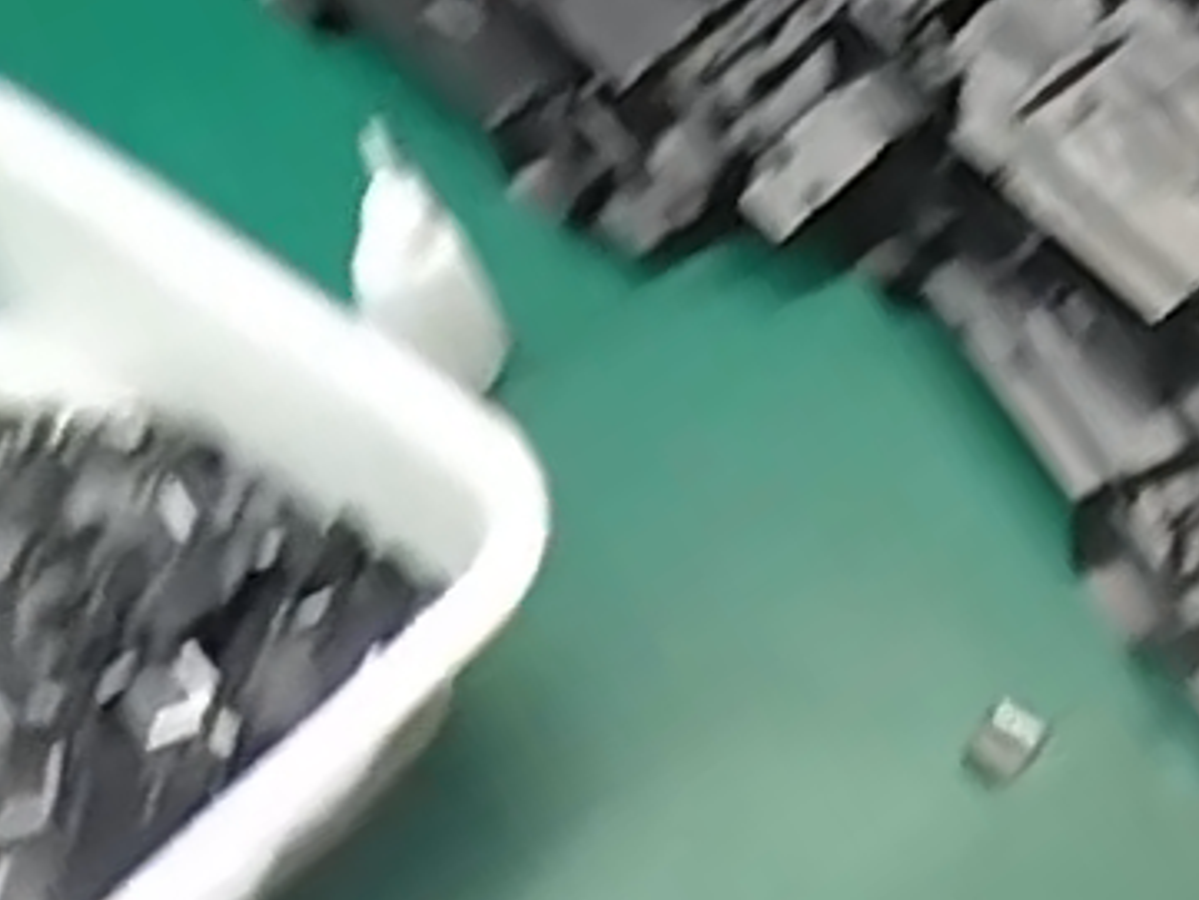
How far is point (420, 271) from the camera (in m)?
0.447
